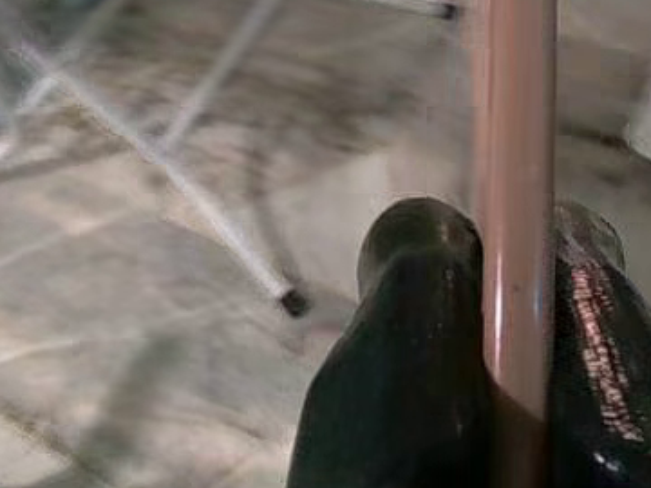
range to the point at 24,49:
75.9 centimetres
the point at 114,411 camera range:
89.4 centimetres
the point at 28,382 distance to camera:
93.7 centimetres
closest to lens, the point at 584,373 or the point at 396,13:
the point at 584,373
the point at 196,123 depth from viewpoint:
104.0 centimetres
the point at 357,167 depth:
94.0 centimetres
